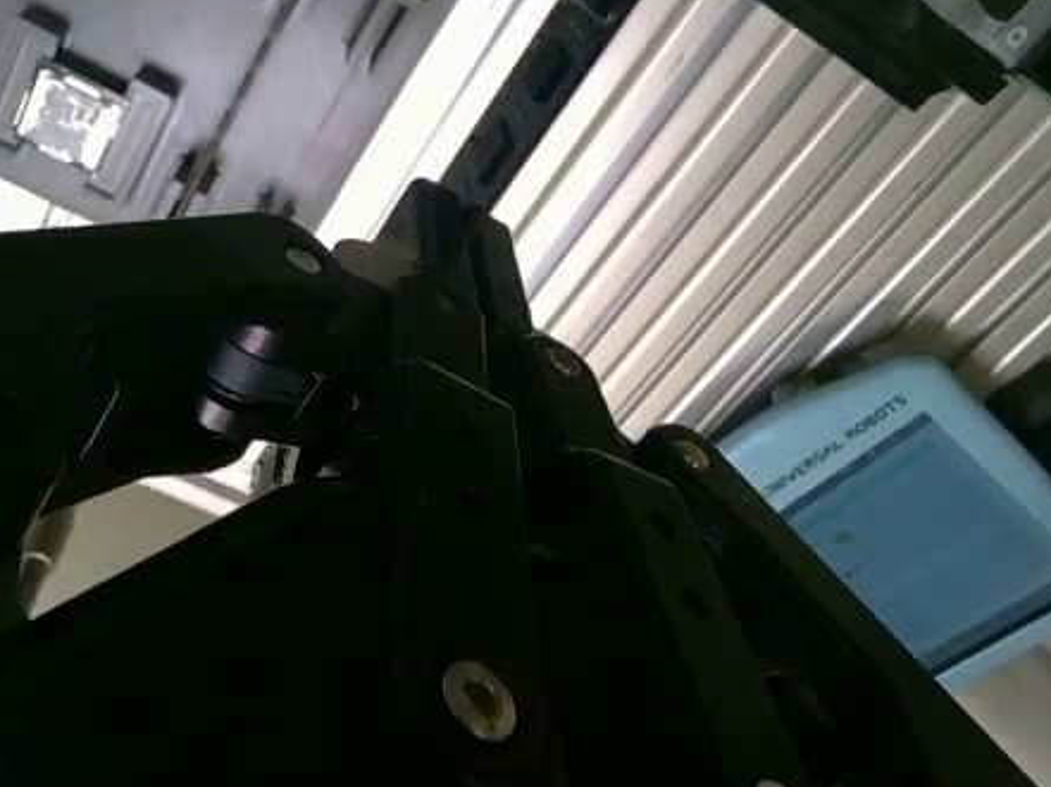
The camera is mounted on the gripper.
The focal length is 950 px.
Would the square silver processor @ (x=70, y=120) go between two walls 67 millimeters apart?
Answer:
Yes.
What is the depth value of the square silver processor @ (x=70, y=120) in mm? Just the number.
Answer:
367
